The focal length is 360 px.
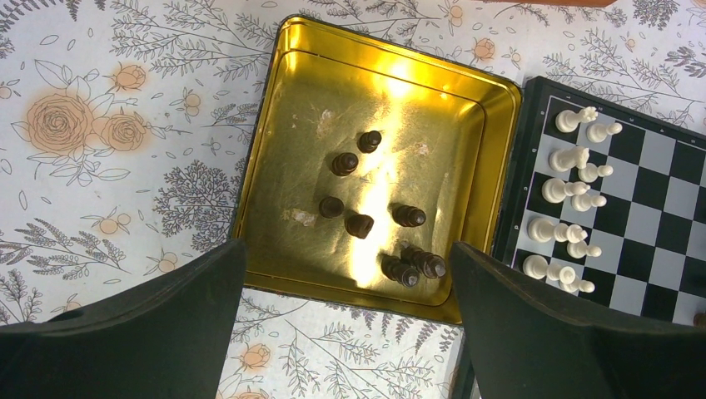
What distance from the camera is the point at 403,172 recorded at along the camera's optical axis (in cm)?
27.7

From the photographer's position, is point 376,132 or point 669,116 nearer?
point 376,132

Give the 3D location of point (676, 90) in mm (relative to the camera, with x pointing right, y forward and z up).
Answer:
(298, 328, 105)

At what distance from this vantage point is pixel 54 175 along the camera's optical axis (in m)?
0.241

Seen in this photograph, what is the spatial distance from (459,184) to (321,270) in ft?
0.419

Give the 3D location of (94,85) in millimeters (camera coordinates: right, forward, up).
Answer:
(-181, 246, 83)

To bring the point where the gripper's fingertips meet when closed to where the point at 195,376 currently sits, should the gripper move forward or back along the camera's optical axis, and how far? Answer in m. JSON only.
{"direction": "back", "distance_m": 0.049}

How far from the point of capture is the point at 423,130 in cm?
28.1

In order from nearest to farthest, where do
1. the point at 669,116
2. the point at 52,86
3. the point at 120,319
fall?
the point at 120,319 → the point at 52,86 → the point at 669,116

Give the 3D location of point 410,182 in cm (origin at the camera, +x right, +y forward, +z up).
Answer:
(4.3, 27.8, 1.6)

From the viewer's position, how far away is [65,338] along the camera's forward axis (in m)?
0.054

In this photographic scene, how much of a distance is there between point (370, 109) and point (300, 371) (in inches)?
8.07

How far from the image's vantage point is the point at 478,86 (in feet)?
0.835

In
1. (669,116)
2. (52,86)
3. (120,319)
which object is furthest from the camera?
(669,116)

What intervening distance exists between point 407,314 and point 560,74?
0.804 feet

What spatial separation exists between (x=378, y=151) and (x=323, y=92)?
0.061m

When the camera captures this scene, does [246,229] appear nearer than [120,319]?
No

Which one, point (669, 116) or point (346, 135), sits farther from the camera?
point (669, 116)

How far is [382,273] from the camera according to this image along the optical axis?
0.274m

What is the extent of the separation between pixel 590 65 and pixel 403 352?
0.295 m

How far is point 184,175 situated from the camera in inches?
10.05

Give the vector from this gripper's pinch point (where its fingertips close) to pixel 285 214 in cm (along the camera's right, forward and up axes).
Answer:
(-4.8, 11.3, 1.0)

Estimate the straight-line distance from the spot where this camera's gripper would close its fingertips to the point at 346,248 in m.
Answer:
0.121

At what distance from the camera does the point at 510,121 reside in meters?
0.249

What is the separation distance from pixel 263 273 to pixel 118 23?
20.5cm

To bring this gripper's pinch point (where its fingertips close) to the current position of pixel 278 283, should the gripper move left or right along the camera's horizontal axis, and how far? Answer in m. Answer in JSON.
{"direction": "left", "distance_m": 0.050}

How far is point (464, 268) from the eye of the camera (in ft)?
0.423
